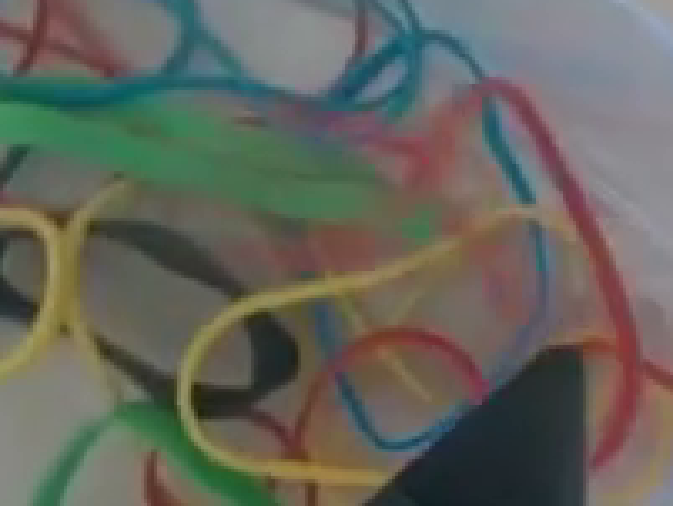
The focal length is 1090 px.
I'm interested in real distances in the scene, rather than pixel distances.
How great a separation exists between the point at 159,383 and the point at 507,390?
0.103 metres

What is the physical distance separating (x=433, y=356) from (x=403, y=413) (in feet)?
0.036

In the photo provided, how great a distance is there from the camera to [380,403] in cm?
19.1

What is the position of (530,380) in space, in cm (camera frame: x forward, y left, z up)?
(9.3, -1.7, -1.1)

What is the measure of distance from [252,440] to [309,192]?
0.135 ft

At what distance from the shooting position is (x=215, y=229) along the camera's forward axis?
0.628 feet

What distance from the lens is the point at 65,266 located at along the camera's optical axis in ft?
0.572

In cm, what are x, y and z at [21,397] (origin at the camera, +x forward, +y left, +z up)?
(20.3, 5.2, -2.4)

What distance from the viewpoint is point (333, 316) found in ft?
0.628

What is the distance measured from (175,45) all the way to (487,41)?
53mm

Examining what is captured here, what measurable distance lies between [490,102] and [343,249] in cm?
3.6

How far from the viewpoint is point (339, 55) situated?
193 mm

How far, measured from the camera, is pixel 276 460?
0.184 meters

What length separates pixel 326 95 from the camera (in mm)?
192

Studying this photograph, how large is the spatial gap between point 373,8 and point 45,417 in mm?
90

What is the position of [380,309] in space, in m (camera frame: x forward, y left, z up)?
(0.191, -0.008, -0.010)

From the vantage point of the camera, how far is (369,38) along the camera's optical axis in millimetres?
192

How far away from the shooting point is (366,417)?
19.1 cm
